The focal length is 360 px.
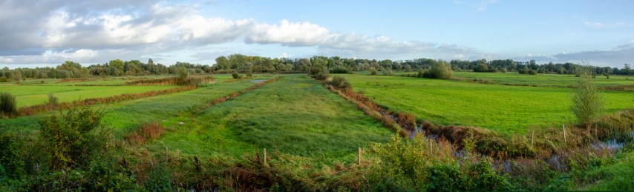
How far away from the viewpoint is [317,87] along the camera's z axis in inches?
2975

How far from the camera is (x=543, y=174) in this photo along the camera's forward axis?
13.8 metres

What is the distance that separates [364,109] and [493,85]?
4762cm

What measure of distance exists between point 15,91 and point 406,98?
6573 cm

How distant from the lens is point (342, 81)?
78625mm

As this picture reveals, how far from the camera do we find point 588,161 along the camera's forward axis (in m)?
14.4

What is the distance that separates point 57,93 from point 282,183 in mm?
61411

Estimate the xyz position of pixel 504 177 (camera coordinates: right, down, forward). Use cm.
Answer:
(623, 272, 1198)

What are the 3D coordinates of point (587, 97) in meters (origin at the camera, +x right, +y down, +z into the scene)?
(20.29, 0.11, 27.00)

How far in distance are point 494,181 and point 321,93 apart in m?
50.6

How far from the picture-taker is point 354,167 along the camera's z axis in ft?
56.4

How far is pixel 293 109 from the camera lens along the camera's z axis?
40.5 m

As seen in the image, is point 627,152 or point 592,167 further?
point 627,152

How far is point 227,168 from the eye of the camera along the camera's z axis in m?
17.2

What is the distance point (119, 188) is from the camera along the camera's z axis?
37.9 feet

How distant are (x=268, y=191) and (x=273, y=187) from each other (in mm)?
290

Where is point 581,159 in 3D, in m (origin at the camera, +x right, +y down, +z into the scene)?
(11.46, 2.76, 15.59)

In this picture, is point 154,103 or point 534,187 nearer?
point 534,187

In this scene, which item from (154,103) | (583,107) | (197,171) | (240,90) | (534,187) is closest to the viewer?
(534,187)

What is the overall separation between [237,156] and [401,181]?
469 inches

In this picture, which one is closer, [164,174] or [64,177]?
[64,177]

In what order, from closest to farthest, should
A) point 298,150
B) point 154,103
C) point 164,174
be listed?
1. point 164,174
2. point 298,150
3. point 154,103

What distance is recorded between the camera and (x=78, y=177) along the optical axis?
11.9 metres
